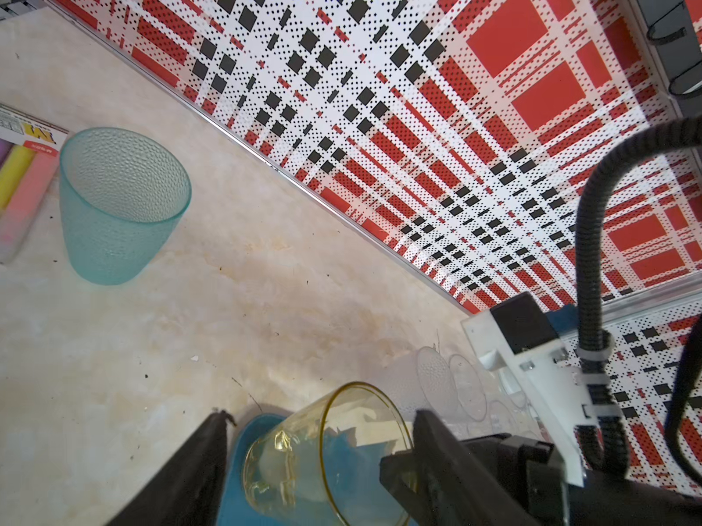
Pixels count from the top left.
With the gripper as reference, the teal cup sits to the left.
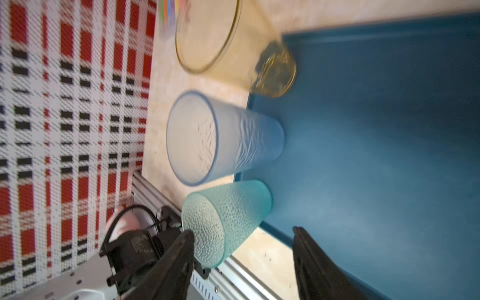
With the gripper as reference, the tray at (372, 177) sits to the right.
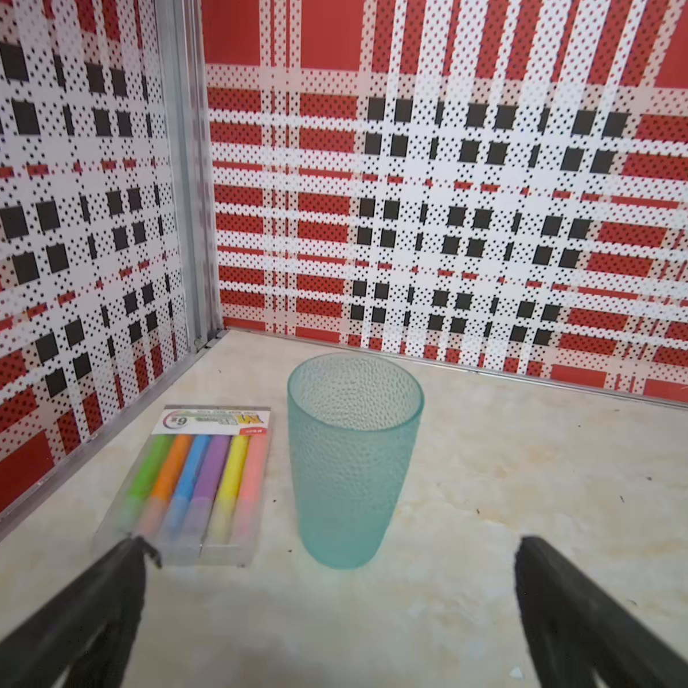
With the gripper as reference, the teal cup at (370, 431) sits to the right.
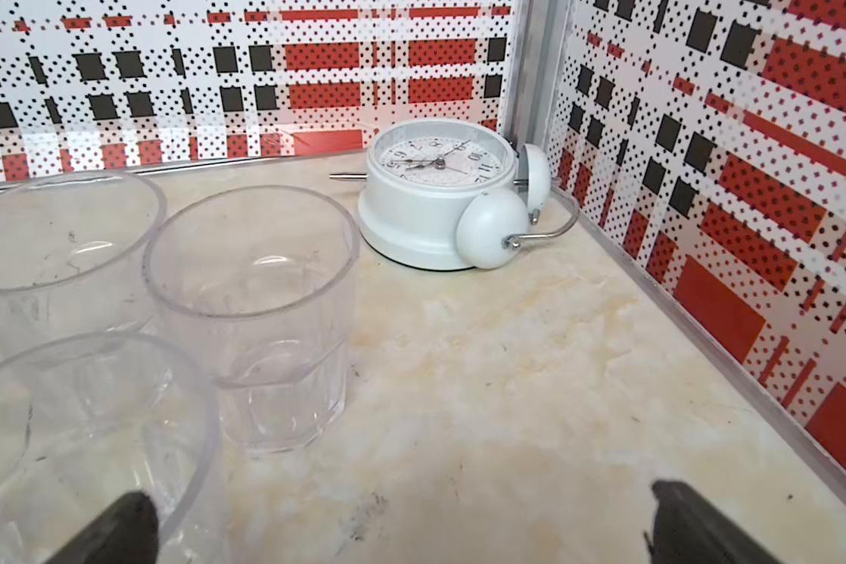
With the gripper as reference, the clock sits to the right.
